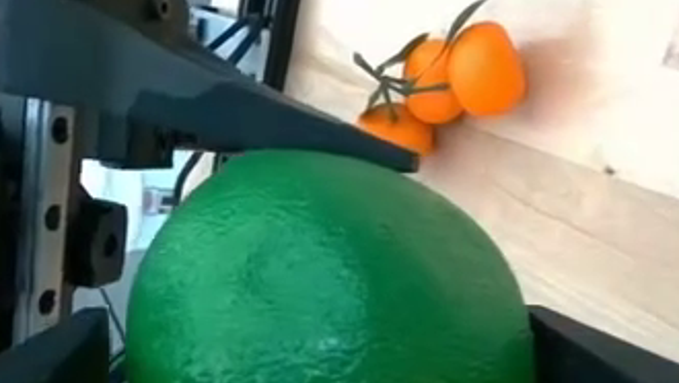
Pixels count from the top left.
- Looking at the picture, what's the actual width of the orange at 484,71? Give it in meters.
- 0.032 meters.
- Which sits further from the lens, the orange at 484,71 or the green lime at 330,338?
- The orange.
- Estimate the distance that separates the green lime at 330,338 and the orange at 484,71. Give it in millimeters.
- 257 millimeters.
